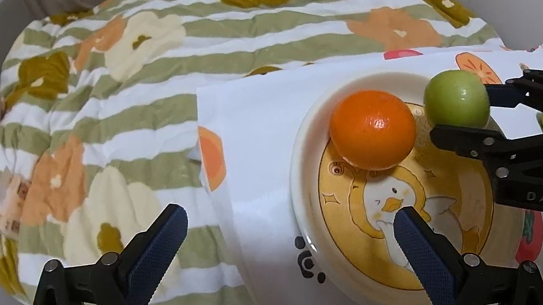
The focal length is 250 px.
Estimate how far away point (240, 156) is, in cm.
18.9
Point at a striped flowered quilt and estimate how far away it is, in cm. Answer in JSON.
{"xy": [99, 86], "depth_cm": 47.4}
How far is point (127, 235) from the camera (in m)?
0.324
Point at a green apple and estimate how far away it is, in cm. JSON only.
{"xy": [455, 97], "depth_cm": 13.8}
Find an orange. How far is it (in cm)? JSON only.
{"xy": [371, 127], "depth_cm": 14.3}
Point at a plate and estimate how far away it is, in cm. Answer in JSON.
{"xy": [345, 208], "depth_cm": 16.1}
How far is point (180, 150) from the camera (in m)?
0.408
